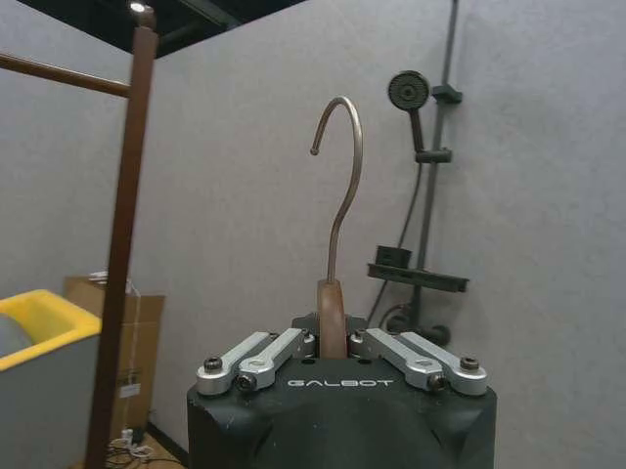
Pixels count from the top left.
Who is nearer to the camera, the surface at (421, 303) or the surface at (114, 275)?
The closer one is the surface at (114, 275).

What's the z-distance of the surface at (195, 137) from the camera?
That's 209 centimeters.

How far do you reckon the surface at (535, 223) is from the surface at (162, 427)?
Straight line: 203 centimeters.

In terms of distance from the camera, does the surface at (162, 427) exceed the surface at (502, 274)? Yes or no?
yes

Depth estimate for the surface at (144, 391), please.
Looks like 210 centimeters.

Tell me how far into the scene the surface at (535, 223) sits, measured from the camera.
Roughly 103 centimeters.

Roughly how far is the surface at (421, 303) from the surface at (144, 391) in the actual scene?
Approximately 167 centimeters.

